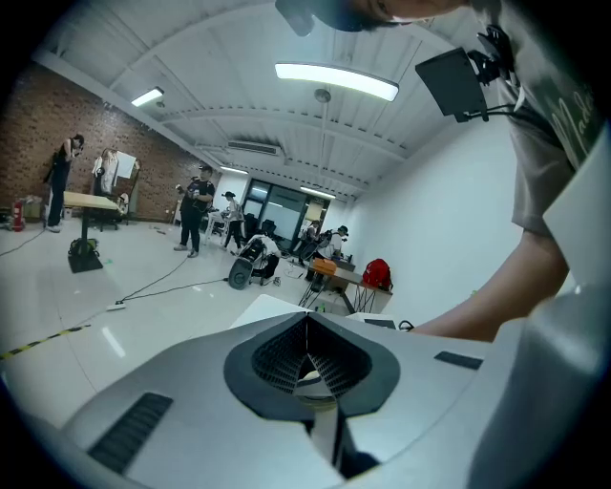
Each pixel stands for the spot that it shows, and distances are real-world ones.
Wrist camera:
distance the point at 231,259 to the point at 263,258 = 125 cm
the point at 274,253 distance from lens = 234 cm
farther from viewpoint the point at 231,259 vs the point at 396,235 = the point at 231,259
the point at 172,206–the point at 359,290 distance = 535 cm
the point at 172,206 vs the point at 263,258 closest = the point at 263,258
depth margin the point at 266,217 over the point at 359,290 = 203 cm
